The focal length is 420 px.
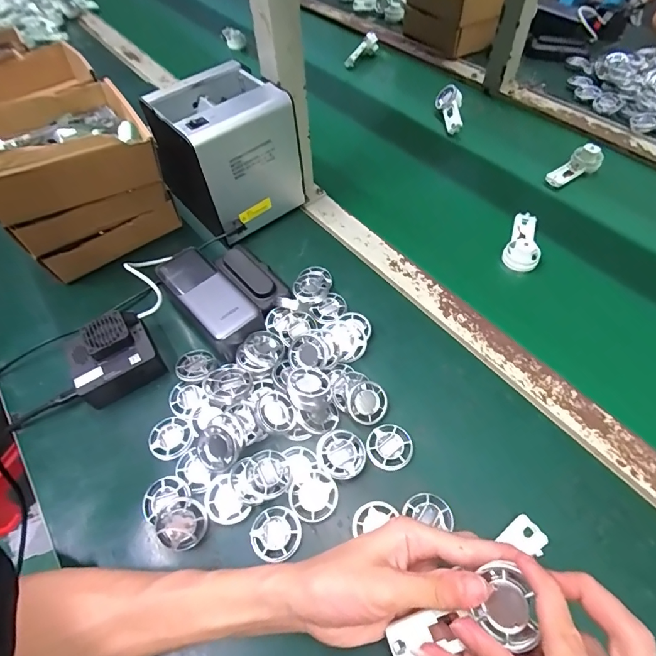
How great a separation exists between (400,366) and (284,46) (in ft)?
1.140

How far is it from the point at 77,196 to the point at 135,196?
0.058m

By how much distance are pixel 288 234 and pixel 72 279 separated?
10.48 inches

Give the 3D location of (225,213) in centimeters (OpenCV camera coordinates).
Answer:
(-11.9, -13.3, 48.5)

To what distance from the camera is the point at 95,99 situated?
478mm

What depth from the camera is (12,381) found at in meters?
0.424

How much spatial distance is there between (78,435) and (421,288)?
1.260 feet

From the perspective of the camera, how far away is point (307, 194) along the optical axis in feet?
1.874

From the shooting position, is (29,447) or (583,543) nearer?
(583,543)

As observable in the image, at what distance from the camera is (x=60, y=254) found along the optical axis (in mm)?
464

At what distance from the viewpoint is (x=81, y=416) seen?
0.404m

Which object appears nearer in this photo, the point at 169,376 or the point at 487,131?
the point at 169,376

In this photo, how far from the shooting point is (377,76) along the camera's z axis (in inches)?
31.96

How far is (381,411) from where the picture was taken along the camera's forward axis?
1.266ft

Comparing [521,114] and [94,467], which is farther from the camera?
[521,114]

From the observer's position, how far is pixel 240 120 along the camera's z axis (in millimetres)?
432

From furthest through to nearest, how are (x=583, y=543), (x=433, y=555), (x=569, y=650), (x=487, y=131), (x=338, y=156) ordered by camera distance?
(x=487, y=131) → (x=338, y=156) → (x=583, y=543) → (x=433, y=555) → (x=569, y=650)

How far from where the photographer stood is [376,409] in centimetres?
38.6

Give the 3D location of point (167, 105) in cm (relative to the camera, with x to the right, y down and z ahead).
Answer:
(-18.0, -24.9, 46.7)

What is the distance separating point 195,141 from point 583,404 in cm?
45.2

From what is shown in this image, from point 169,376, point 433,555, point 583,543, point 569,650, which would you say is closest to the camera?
point 569,650

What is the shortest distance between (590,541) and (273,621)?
0.249 meters

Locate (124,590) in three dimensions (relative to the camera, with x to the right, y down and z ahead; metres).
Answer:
(-0.134, 0.173, 0.274)
